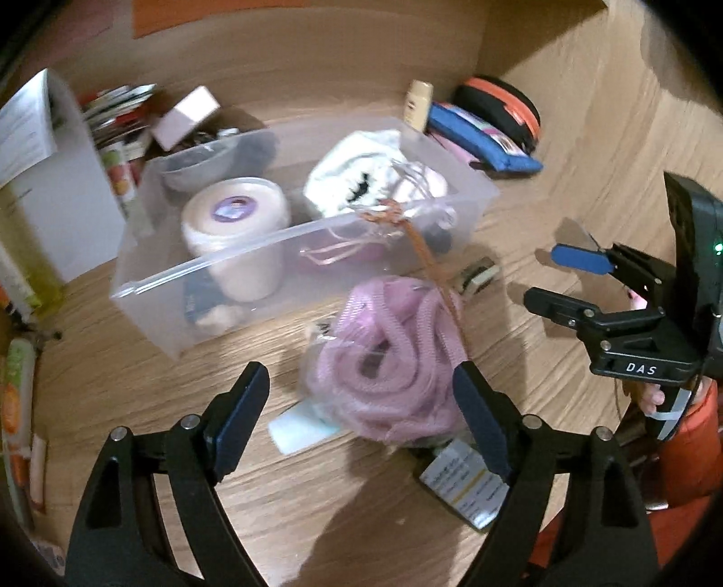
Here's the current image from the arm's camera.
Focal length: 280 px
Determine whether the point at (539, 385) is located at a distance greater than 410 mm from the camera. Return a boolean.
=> false
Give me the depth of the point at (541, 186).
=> about 35.8 cm
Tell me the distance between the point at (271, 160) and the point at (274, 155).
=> about 0.6 cm
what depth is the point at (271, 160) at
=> about 24.4 cm
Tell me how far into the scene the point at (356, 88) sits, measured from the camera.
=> about 32.2 cm
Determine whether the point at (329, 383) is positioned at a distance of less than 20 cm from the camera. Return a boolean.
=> true
